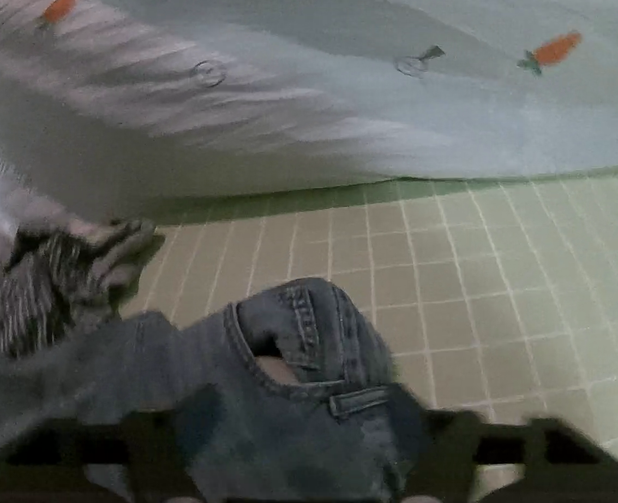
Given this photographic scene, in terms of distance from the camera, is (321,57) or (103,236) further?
(103,236)

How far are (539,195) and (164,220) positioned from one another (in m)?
0.479

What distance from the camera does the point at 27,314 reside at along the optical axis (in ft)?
1.091

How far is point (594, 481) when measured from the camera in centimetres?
4.9

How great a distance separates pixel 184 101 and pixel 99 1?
14.7 cm

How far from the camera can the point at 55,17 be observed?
314 millimetres

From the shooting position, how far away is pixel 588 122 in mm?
345

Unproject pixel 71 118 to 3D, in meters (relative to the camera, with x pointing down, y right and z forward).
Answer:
(-0.166, -0.283, 0.408)

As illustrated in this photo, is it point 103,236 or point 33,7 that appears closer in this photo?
point 33,7

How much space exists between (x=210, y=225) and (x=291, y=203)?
0.105 meters

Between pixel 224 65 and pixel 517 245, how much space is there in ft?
1.094

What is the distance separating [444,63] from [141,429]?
36.6 cm

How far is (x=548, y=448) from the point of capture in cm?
6.7

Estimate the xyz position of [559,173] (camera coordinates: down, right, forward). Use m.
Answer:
(-0.096, 0.291, 0.401)

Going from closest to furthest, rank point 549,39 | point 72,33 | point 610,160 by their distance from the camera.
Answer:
point 549,39 < point 72,33 < point 610,160

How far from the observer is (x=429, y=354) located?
299mm

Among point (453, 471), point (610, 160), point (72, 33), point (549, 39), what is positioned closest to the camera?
point (453, 471)

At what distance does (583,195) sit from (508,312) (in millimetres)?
209

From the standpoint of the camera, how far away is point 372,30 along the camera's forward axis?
0.314 meters

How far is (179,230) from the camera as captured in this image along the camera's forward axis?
0.505m

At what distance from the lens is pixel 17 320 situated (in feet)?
1.065

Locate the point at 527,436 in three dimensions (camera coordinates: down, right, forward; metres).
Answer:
(0.039, 0.047, 0.071)

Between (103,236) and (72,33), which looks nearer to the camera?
(72,33)
